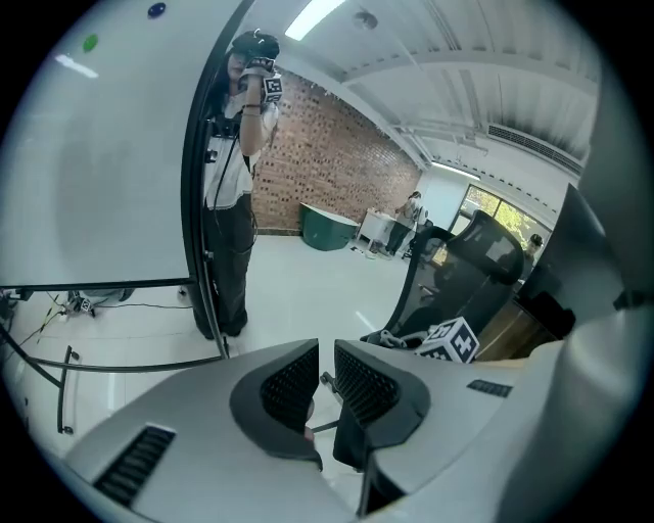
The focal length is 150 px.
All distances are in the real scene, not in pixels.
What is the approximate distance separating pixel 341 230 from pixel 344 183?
3.145 feet

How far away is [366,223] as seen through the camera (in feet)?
11.368

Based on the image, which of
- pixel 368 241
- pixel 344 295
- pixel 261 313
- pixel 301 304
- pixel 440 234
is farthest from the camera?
pixel 368 241

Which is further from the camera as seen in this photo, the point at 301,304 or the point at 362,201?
the point at 362,201

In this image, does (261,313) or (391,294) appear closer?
(261,313)

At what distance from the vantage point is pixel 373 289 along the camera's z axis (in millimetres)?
2026

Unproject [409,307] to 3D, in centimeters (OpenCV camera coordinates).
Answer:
(27.1, 16.6, 46.6)

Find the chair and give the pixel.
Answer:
(480, 271)

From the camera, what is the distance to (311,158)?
2.131 m

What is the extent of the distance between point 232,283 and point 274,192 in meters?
1.807

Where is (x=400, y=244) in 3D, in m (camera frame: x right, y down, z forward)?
(1.670, -0.316, 3.375)

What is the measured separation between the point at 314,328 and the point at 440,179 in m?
4.801

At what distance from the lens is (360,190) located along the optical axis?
2.988 metres

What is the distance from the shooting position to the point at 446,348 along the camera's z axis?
13.1cm

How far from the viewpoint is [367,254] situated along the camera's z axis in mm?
3049

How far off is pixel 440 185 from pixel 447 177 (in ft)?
0.971

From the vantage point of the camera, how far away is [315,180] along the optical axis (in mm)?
2366

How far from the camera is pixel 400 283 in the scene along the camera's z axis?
8.057 feet
